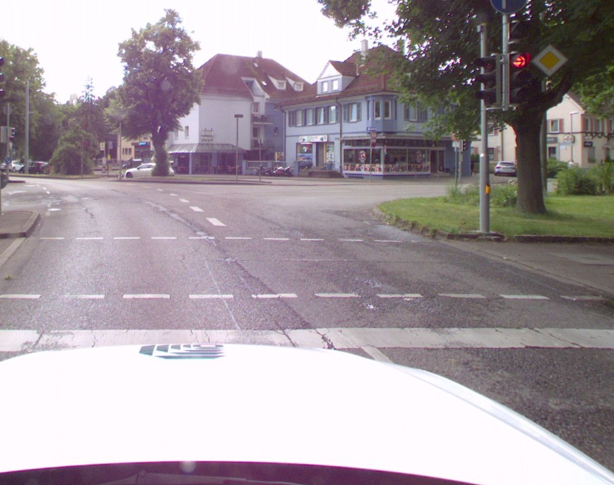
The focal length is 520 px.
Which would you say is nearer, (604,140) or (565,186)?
(565,186)

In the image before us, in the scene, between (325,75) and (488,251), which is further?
(325,75)

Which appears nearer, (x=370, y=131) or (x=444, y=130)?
(x=444, y=130)

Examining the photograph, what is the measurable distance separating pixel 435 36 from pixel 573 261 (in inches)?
392

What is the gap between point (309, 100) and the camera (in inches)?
1974

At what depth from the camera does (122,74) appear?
104 feet

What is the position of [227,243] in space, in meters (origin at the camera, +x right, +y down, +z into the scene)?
(-1.42, 0.03, 9.09)

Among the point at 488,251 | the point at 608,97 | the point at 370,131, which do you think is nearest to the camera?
the point at 488,251

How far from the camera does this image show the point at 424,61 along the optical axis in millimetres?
14282

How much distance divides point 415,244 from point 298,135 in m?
43.6

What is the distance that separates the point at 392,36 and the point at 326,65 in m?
33.8

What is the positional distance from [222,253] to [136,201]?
999 cm

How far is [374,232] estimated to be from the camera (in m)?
11.5

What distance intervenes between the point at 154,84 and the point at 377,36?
21097 millimetres

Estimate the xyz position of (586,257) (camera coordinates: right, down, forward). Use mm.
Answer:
(4068, 128, 9380)

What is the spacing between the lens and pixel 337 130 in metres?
48.3

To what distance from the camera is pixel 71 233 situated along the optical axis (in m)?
9.53

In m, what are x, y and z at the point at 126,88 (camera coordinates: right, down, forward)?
(-11.87, -9.88, 31.74)

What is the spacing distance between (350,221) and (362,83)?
36291mm

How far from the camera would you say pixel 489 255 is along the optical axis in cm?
928

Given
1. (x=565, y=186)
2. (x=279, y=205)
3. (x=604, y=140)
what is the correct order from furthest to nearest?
(x=604, y=140), (x=565, y=186), (x=279, y=205)

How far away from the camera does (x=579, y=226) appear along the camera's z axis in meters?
13.4

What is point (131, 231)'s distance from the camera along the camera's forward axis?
9.91m
